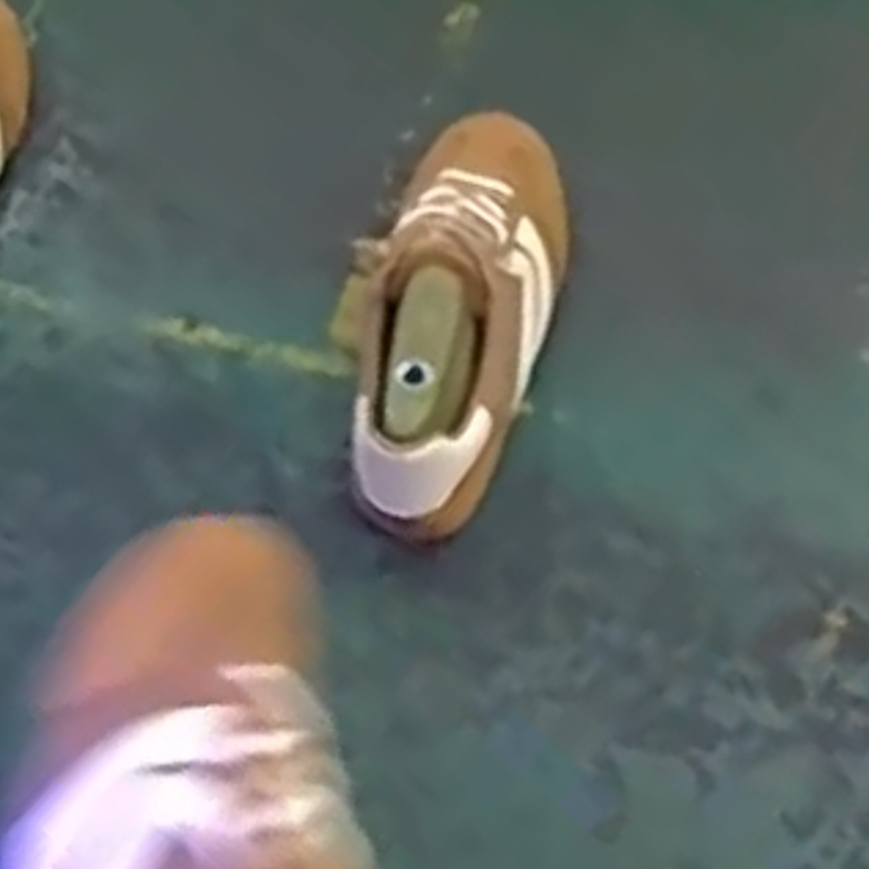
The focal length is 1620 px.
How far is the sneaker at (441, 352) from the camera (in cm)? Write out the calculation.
Opposite edges: (521, 119), (367, 517)
True span parallel to the image plane ≈ 21.3 cm
Apparent span = √((521 - 367)² + (517 - 119)²) = 427 px
Distance from the camera = focal length · true span / apparent span = 1620 · 21.3 / 427 = 80.8 cm
